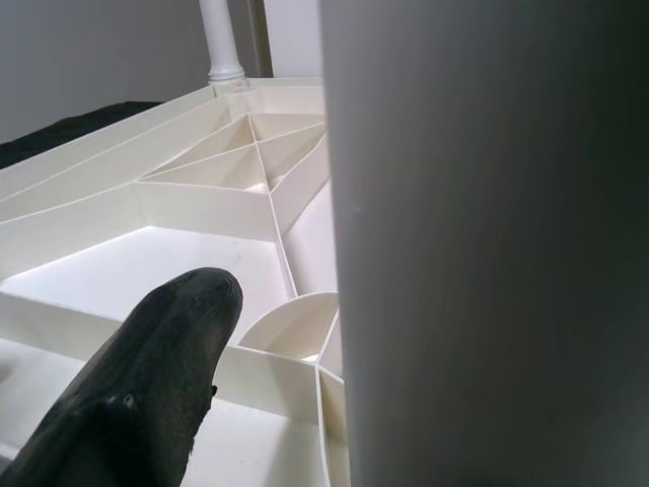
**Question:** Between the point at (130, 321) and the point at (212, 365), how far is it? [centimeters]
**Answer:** around 1.7 centimeters

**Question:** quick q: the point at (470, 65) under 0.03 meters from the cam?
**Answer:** no

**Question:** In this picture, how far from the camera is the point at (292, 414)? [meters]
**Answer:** around 0.144 meters

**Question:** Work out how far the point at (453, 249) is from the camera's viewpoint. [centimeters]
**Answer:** around 5.3 centimeters

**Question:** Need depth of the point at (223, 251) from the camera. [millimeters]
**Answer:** around 263 millimeters

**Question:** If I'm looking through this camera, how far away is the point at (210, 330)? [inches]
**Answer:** around 3.0 inches

